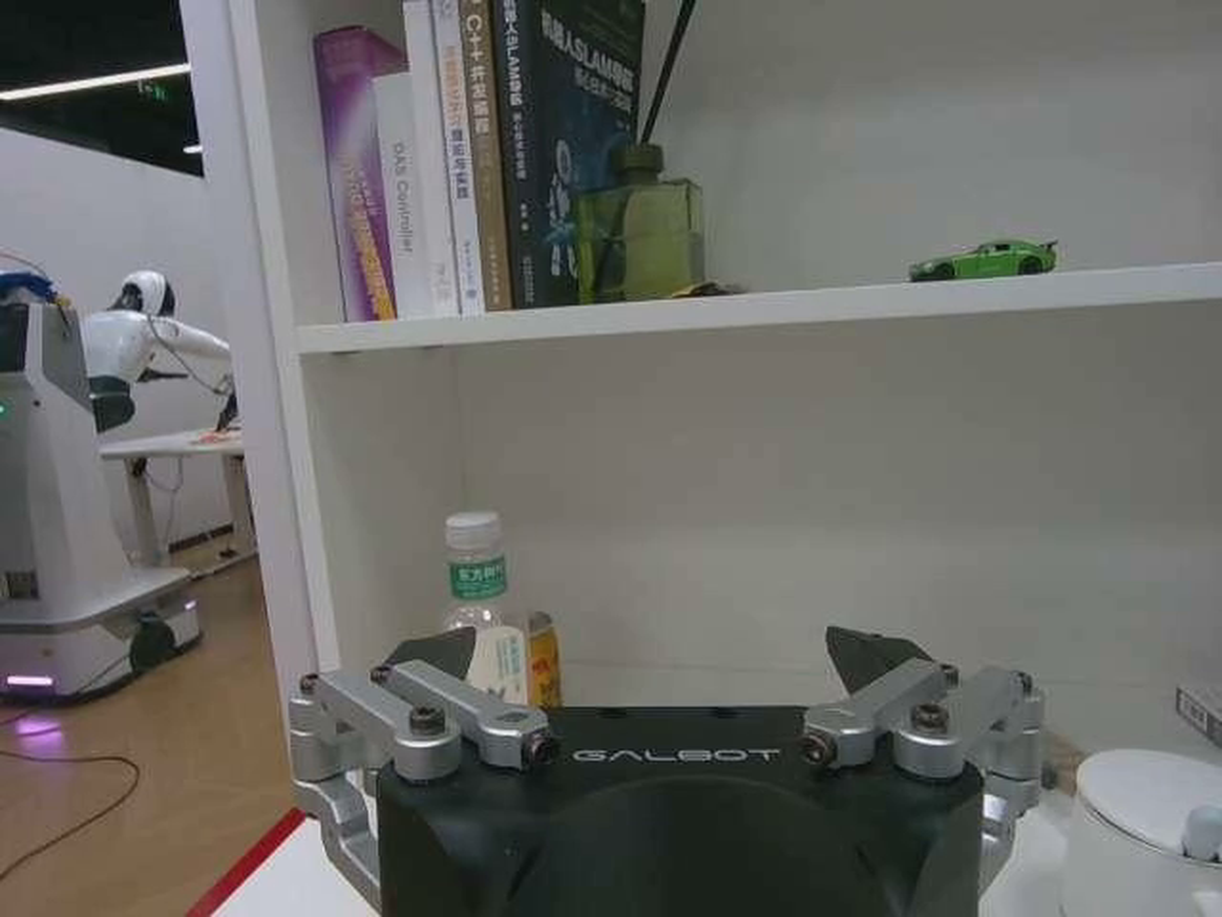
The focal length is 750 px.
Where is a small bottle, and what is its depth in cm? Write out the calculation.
Location: (638, 228)
Opposite edges: (578, 225), (702, 219)
Size in the image = sqrt((702 - 578)^2 + (225 - 219)^2) = 124 px
Physical size: about 9.3 cm
Distance from the camera = focal length * physical size / size in the image = 750 * 9.3 / 124 = 56.3 cm
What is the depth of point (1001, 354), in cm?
62.6
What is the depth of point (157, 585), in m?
2.69
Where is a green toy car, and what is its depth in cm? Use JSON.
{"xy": [1007, 256], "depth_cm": 44.9}
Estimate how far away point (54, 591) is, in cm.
240.8
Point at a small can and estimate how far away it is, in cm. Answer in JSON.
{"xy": [545, 648], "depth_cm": 62.5}
